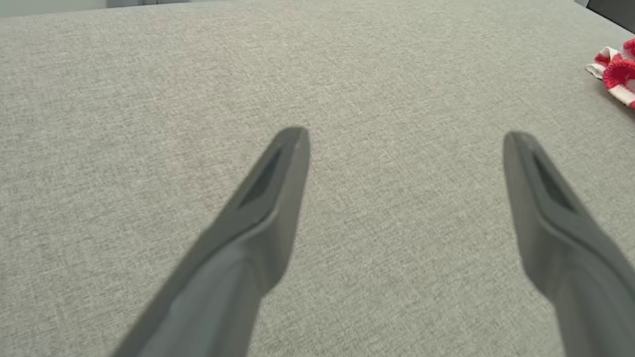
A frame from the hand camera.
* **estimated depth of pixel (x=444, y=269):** 22 centimetres
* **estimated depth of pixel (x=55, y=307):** 19 centimetres
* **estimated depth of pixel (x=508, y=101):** 33 centimetres
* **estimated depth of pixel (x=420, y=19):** 42 centimetres
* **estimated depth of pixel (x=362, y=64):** 34 centimetres
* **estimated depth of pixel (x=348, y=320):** 20 centimetres
